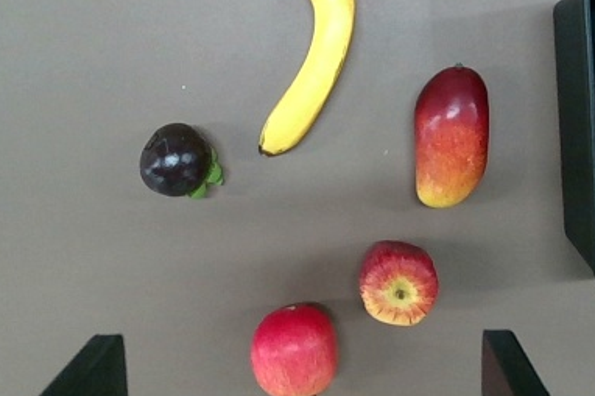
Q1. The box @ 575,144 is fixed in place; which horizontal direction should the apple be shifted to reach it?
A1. right

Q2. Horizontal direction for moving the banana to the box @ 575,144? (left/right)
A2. right

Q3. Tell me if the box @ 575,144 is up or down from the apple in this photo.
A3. up

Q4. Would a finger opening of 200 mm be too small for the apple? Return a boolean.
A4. False

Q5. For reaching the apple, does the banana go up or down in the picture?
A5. down

